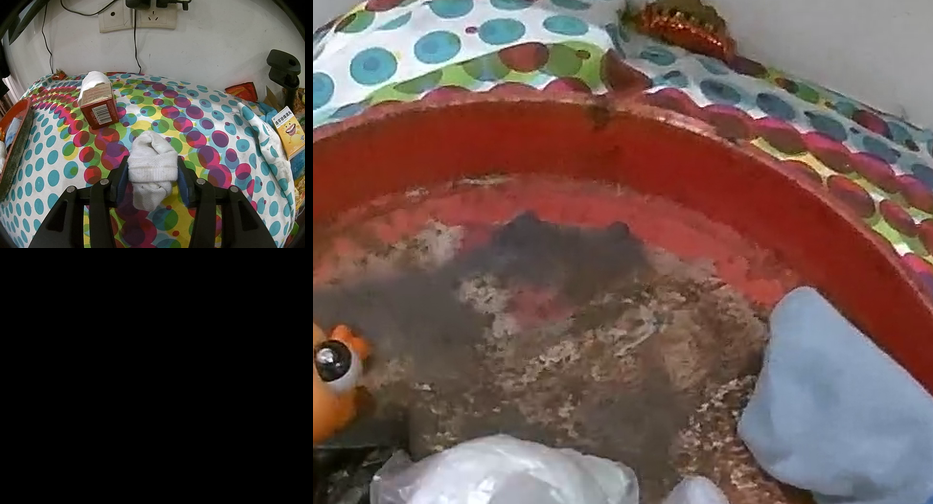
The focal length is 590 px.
### how far past pixel (422, 449) is pixel (815, 265), depth-wise
[A] 0.337 m
[B] 0.068 m
[C] 0.116 m
[D] 0.197 m
[B]

### Of pixel (706, 26) and the red tray at pixel (711, 158), which has the smaller depth?
[A] pixel (706, 26)
[B] the red tray at pixel (711, 158)
[B]

### Give me the depth of pixel (804, 80).
[A] 0.210 m
[B] 1.115 m
[C] 0.367 m
[D] 0.639 m
[C]

